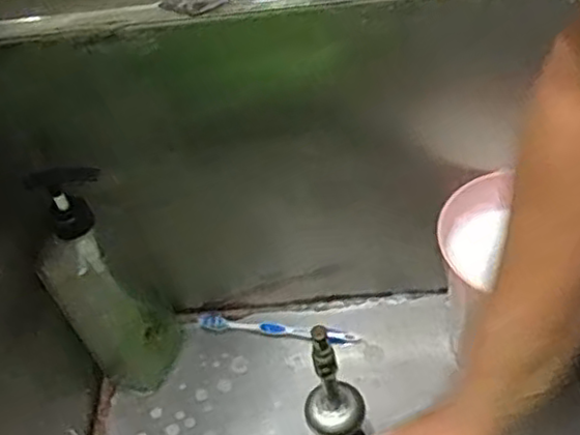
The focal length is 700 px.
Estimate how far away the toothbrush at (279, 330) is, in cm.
79.1
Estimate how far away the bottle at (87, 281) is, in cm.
69.3
